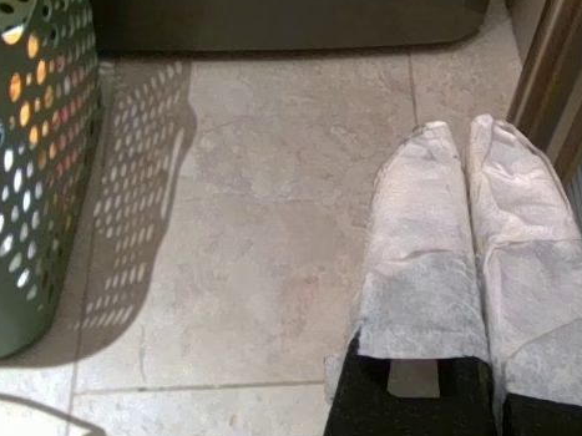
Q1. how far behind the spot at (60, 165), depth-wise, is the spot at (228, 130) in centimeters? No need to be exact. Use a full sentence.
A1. The spot at (228, 130) sits deeper in the scene than the spot at (60, 165), by 17 cm.

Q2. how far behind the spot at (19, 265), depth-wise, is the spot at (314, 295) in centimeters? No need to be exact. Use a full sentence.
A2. The spot at (314, 295) sits deeper in the scene than the spot at (19, 265), by 13 cm.

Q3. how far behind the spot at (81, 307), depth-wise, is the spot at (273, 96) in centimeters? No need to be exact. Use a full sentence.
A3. The spot at (273, 96) sits deeper in the scene than the spot at (81, 307), by 12 cm.

